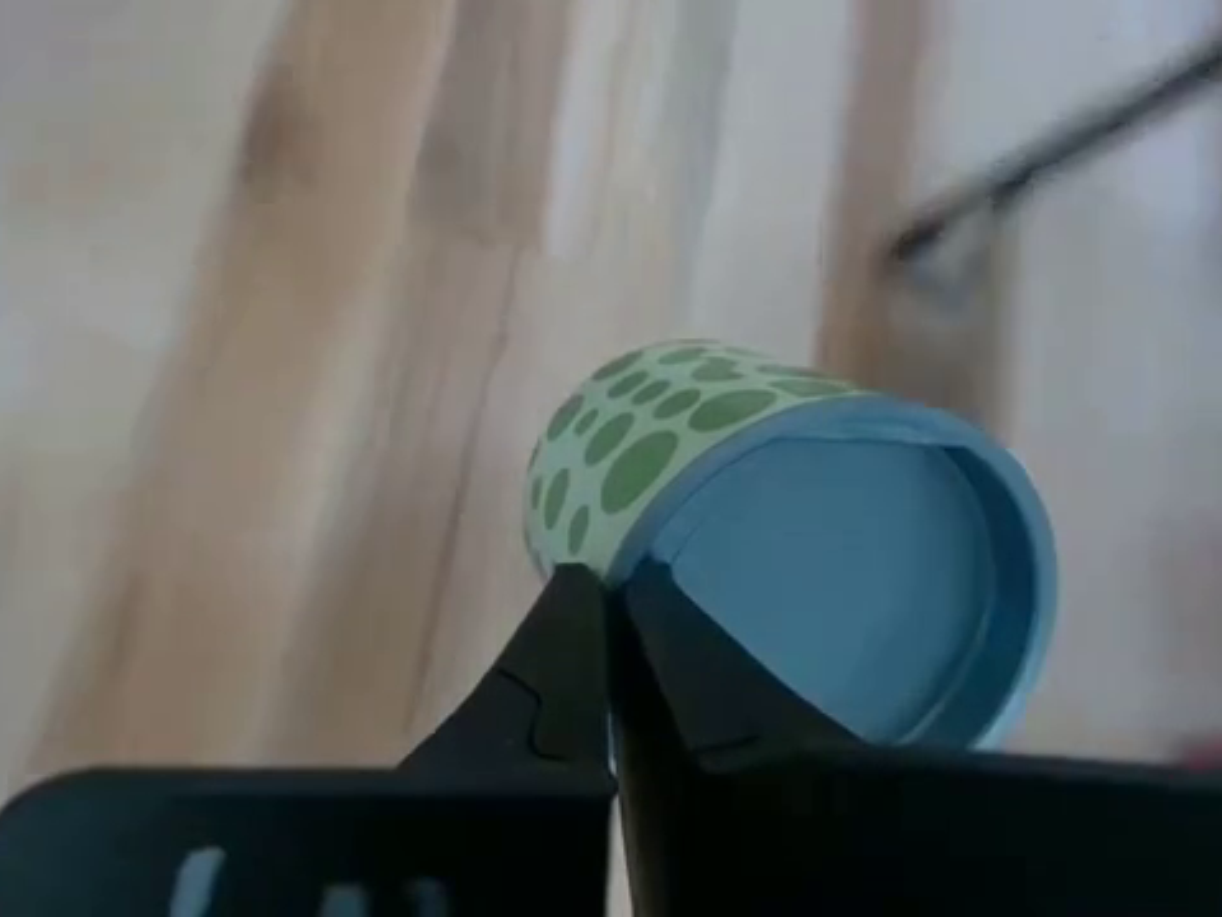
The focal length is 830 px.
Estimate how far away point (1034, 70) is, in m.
0.298
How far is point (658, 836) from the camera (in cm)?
7.3
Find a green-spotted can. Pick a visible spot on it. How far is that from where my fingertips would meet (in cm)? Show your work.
Where the fingertips would meet: pixel (585, 604), depth ≈ 10.9 cm
Green-spotted can: pixel (838, 513), depth ≈ 12.0 cm
Ahead = object depth − fingertip depth = 12.0 − 10.9 = 1.1 cm
Right of the fingertips ≈ 3.8 cm
Down from the fingertips ≈ -1.1 cm
Distance = √(ahead² + right² + down²) = √(1.1² + 3.8² + (-1.1)²) = 4.1 cm
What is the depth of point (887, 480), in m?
0.120
